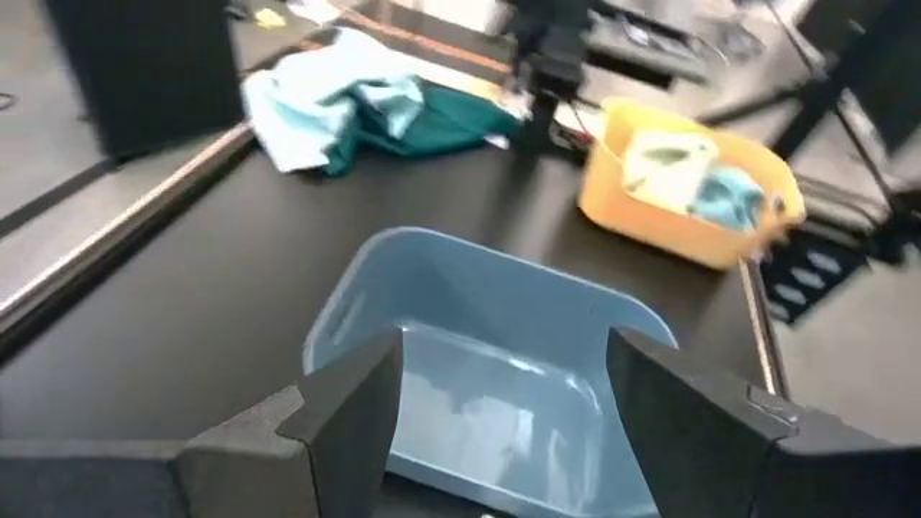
[INFO] Up/down (gripper camera) from the gripper's centerline to the grey-blue basket seen at <510, 438>: down
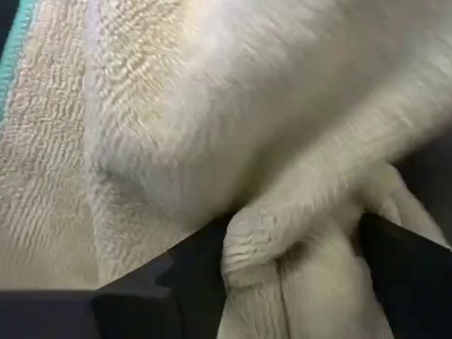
[INFO] Up/down (gripper camera) from the gripper's centerline to the towel seen at <179, 111>: up
